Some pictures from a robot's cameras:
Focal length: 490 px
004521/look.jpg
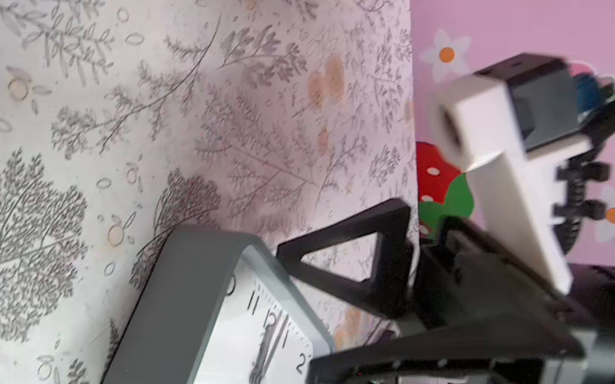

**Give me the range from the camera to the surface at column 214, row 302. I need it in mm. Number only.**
207

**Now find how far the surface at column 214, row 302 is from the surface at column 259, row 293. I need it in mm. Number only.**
46

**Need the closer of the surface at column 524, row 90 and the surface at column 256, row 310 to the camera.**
surface at column 524, row 90

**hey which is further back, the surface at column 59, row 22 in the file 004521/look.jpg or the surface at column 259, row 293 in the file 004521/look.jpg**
surface at column 259, row 293 in the file 004521/look.jpg

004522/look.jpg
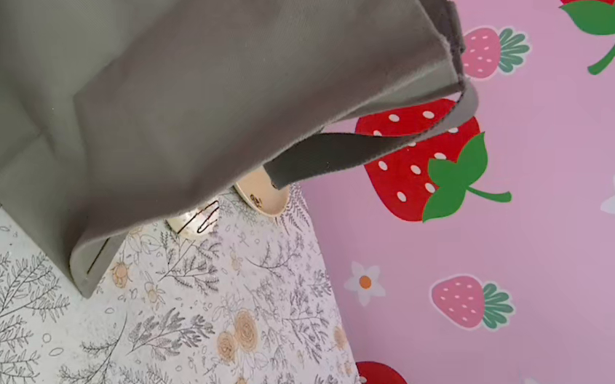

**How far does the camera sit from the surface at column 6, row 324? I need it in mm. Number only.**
284

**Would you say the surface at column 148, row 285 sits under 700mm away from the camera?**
Yes.

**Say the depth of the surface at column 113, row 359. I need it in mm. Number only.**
350

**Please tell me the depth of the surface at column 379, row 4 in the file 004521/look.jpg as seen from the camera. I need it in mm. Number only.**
505

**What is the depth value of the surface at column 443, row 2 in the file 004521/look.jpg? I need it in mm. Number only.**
637

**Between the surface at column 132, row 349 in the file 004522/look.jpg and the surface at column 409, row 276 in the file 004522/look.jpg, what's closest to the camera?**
surface at column 132, row 349 in the file 004522/look.jpg

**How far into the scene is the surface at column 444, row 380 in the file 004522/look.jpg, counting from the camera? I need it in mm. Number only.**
735

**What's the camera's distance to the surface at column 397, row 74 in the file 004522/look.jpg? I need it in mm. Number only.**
225

